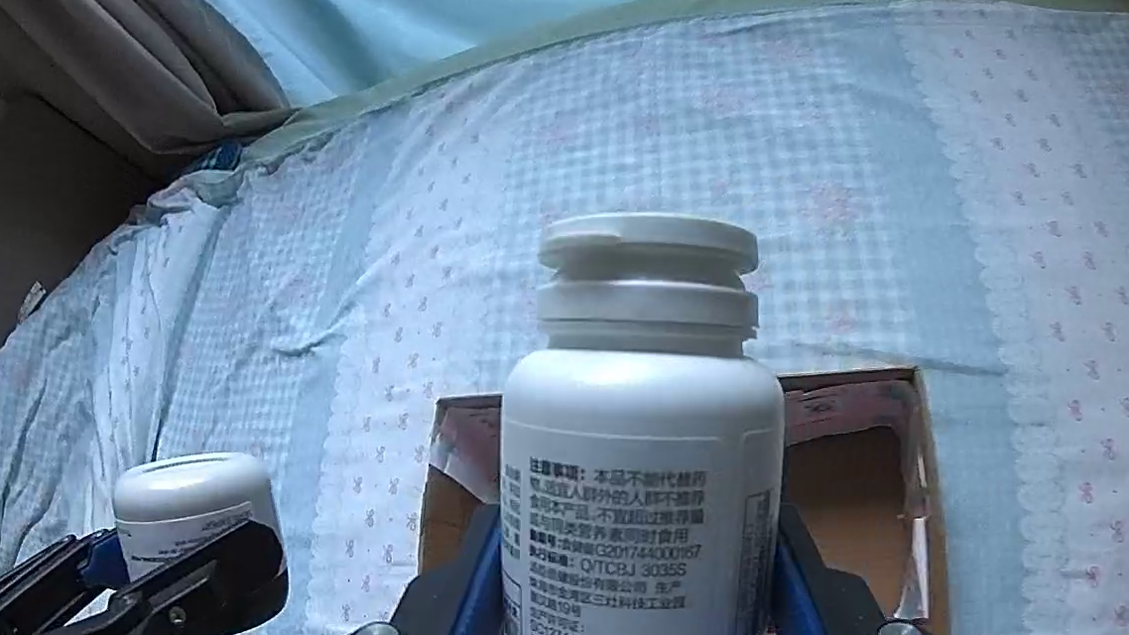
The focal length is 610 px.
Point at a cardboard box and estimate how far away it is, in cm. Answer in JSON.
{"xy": [925, 482], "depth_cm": 29.1}
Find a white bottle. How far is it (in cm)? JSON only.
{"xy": [640, 530], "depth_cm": 8.0}
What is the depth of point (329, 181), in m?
0.703
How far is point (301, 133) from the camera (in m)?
0.787
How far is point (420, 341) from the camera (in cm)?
55.0
